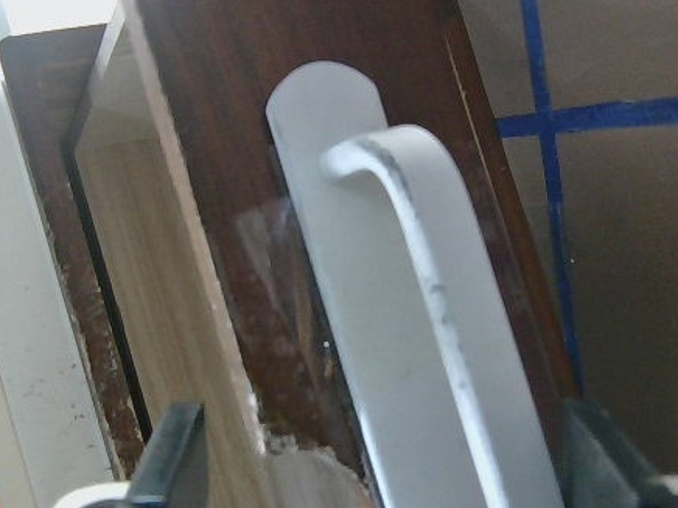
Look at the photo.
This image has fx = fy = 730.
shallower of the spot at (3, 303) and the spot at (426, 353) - The spot at (426, 353).
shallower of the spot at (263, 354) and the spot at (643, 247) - The spot at (263, 354).
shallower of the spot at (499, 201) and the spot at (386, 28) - The spot at (386, 28).
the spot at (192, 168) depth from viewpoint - 167 mm.
